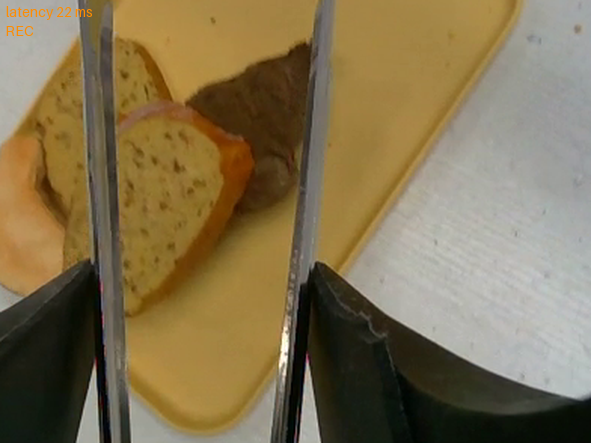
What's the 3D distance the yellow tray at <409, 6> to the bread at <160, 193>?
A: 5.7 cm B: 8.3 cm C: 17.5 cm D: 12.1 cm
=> C
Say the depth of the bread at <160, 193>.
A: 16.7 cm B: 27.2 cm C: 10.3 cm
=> B
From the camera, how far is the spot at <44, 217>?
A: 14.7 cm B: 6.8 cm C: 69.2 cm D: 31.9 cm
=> D
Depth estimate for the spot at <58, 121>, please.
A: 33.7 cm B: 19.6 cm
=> A
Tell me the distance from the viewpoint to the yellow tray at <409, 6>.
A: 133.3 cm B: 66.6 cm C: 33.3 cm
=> C
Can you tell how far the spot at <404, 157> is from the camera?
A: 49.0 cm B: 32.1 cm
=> B
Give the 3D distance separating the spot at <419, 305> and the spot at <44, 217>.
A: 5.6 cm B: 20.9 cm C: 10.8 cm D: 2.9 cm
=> B
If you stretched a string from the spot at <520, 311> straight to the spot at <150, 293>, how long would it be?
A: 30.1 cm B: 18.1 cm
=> B
